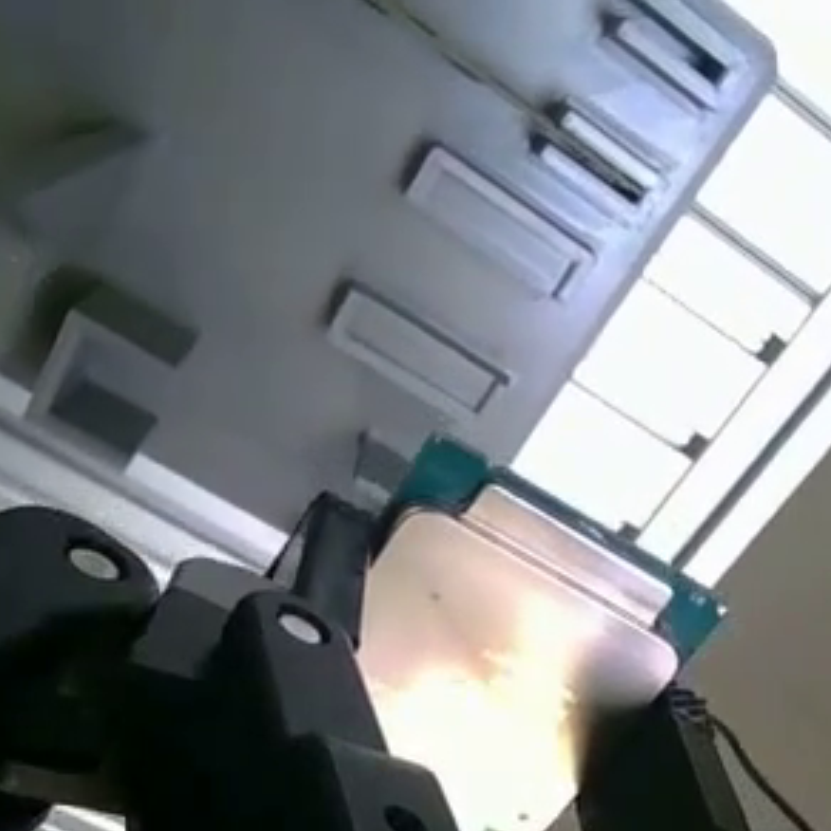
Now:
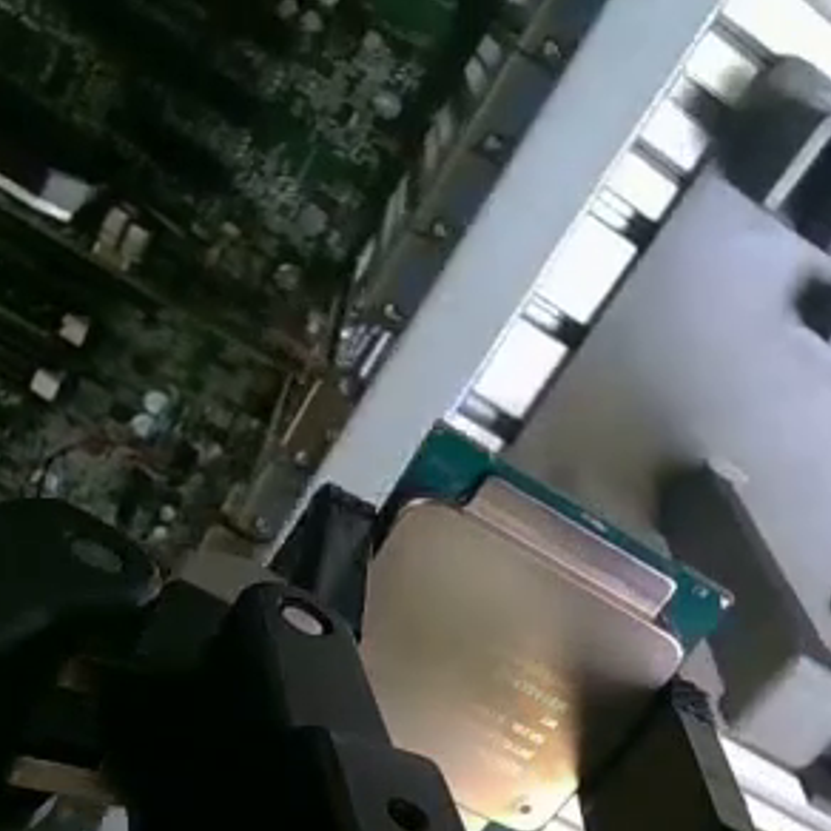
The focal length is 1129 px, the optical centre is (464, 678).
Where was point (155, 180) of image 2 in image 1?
out of view
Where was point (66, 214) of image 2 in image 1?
out of view
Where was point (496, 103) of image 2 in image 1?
out of view
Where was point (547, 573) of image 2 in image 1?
moved
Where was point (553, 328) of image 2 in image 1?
out of view
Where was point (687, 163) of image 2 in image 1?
out of view
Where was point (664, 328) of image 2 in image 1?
out of view
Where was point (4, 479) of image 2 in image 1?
out of view
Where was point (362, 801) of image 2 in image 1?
on the gripper
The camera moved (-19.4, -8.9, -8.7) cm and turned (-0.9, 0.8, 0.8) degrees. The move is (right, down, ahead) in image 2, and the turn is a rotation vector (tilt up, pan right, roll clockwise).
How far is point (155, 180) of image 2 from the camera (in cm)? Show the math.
Same point in image 1: out of view, so can't triangulate
Depth by eye ≈ 33.2 cm
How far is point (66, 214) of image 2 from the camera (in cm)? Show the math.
Same point in image 1: out of view, so can't triangulate
Depth by eye ≈ 27.5 cm
